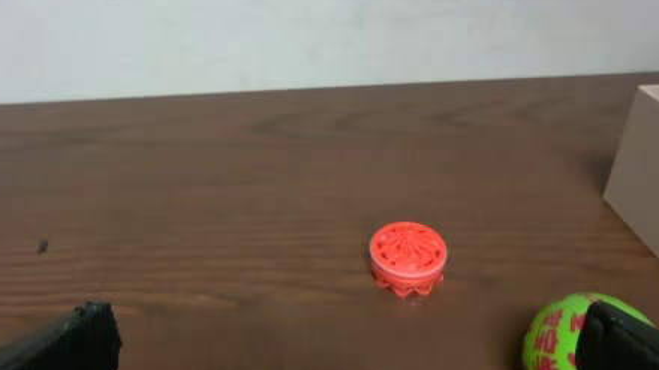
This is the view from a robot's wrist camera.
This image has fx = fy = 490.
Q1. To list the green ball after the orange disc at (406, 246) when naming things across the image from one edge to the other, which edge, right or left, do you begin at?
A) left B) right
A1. A

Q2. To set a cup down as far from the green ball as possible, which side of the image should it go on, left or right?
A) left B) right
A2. A

